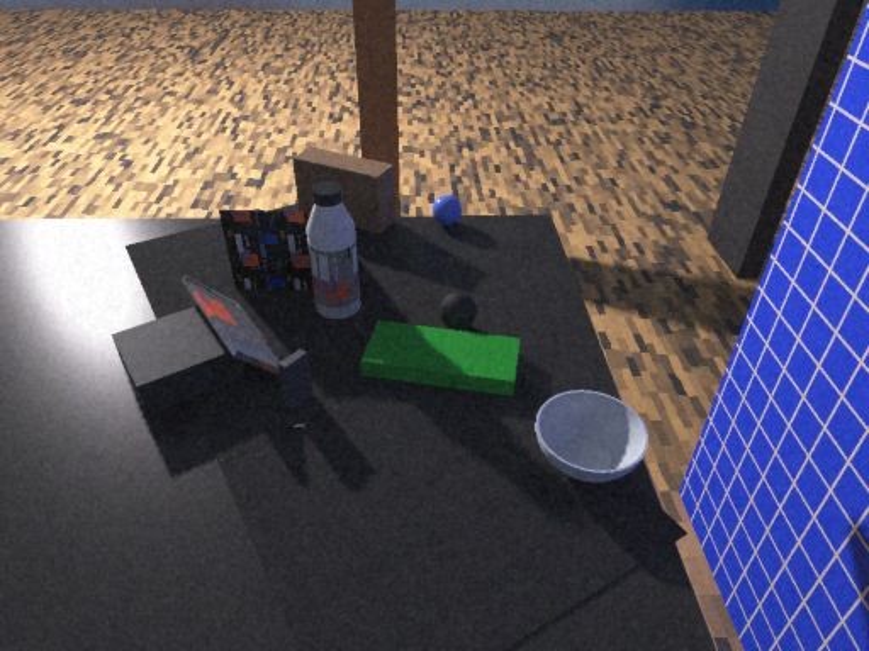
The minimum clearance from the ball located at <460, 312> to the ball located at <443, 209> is 19 cm.
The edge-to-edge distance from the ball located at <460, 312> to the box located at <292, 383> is 16 cm.
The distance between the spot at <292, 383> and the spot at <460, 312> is 19 cm.
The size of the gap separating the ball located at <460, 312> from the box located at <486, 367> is 1 cm.
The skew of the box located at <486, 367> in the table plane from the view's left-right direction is 11°.
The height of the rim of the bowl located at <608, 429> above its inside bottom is 3 cm.
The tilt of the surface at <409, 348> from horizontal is 0°.
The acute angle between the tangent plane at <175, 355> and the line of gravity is 90°.
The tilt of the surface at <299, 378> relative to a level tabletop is 90°.
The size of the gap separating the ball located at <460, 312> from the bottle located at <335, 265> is 9 cm.
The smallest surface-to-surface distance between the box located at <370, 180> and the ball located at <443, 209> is 5 cm.
